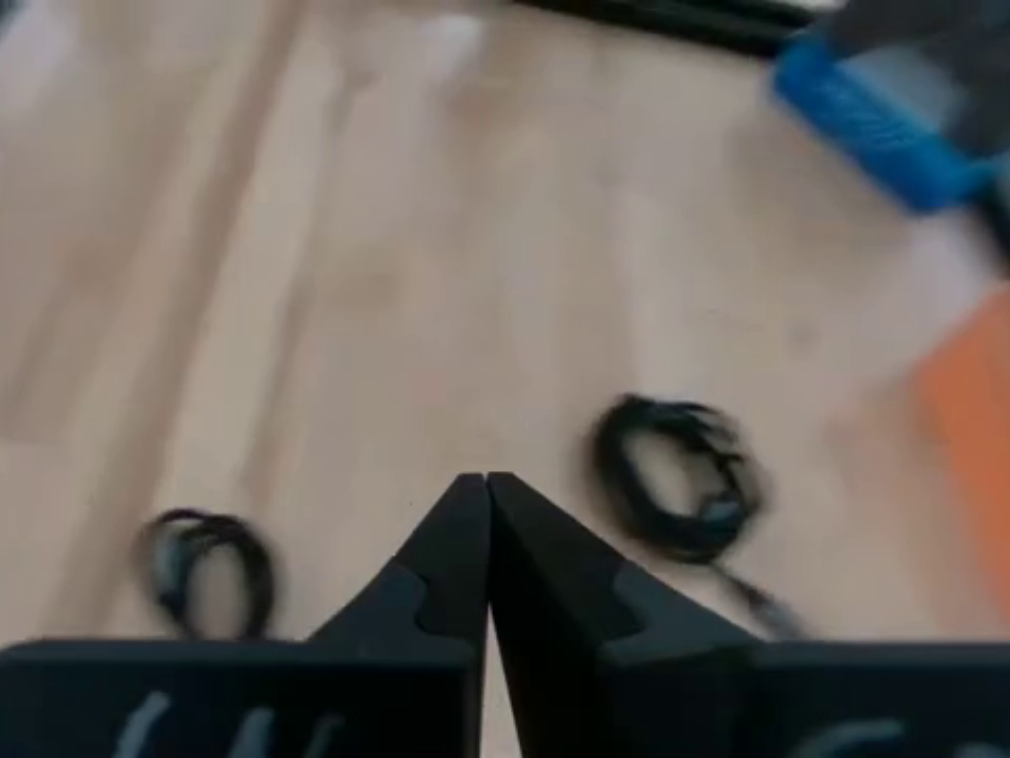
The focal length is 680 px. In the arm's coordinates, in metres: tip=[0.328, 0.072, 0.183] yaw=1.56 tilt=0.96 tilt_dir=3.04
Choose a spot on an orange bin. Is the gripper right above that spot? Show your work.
Orange bin: at (1004, 371)
Spot straight below the gripper: (380, 701)
Error right in the picture ≈ 0.320 m
Error up in the picture ≈ 0.156 m
Picture right, in the arm's axes = (cos(yaw), sin(yaw)) = (cos(1.56), sin(1.56)) = (0.011, 1.000)
Picture up, in the arm's axes = (-sin(yaw), cos(yaw)) = (-1.000, 0.011)
Move = error right × picture right + error up × picture up = 0.320 × (0.011, 1.000) + 0.156 × (-1.000, 0.011) = (-0.152, 0.322) m
New position = tip + move = (0.328, 0.072) + (-0.152, 0.322) = (0.176, 0.394) m
Length of the move = √((-0.152)² + 0.322²) = 0.356 m
Lined up (within 0.02 m)? 0.356 ≥ 0.02, so no
